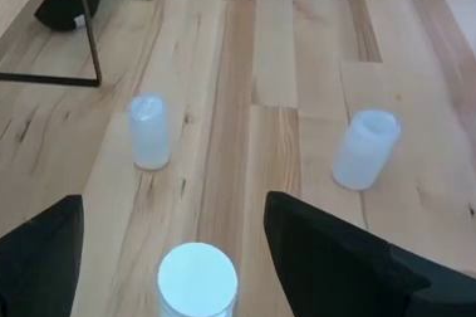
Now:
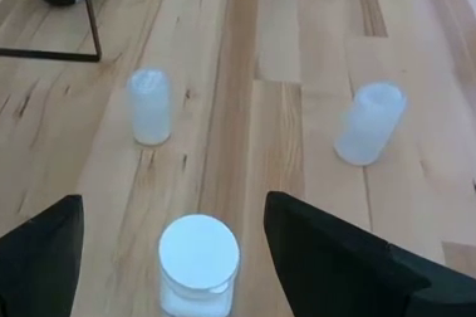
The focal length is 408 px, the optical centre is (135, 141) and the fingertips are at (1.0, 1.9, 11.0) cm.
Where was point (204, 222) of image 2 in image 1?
[202, 250]
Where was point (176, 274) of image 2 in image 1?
[175, 303]
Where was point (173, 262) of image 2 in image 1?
[172, 290]
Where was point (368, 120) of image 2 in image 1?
[364, 145]
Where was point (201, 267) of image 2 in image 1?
[200, 295]
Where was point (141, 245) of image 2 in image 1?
[140, 272]
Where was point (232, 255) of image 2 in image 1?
[231, 284]
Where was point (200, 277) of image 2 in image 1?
[198, 305]
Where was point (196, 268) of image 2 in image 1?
[195, 296]
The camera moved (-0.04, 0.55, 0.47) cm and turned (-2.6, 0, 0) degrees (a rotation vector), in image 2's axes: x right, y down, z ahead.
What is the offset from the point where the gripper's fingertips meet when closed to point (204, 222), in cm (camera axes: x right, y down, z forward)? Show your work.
Match in image 1: (202, 250)
Lens distortion: small
Corrected for the turn = (202, 250) rotated by (2.6, 0, 0) degrees = (201, 230)
Parallax in y = 230 − 222 = 8 px, too small to triangulate
Depth ≈ 20.7 cm
Right of the camera = (x − centre x) × depth ÷ focal length = (204 − 135) × 20.7 ÷ 408 = 3.5 cm
Down from the camera = (y − centre y) × depth ÷ focal length = (222 − 141) × 20.7 ÷ 408 = 4.1 cm
Offset = (right, down, depth) − fingertips = (3.5, 4.1, 20.7) − (1.0, 1.9, 11.0) = (2.5, 2.2, 9.7) cm
Would closing now pinch that exact spot? no
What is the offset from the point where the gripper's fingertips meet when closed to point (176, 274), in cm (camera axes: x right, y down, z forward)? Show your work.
Match in image 1: (175, 303)
Lens distortion: small
Corrected for the turn = (175, 303) rotated by (2.6, 0, 0) degrees = (174, 282)
Parallax in y = 282 − 274 = 8 px, too small to triangulate
Depth ≈ 19.3 cm
Right of the camera = (x − centre x) × depth ÷ focal length = (176 − 135) × 19.3 ÷ 408 = 1.9 cm
Down from the camera = (y − centre y) × depth ÷ focal length = (274 − 141) × 19.3 ÷ 408 = 6.3 cm
Offset = (right, down, depth) − fingertips = (1.9, 6.3, 19.3) − (1.0, 1.9, 11.0) = (0.9, 4.4, 8.3) cm
Would closing now pinch that exact spot? no
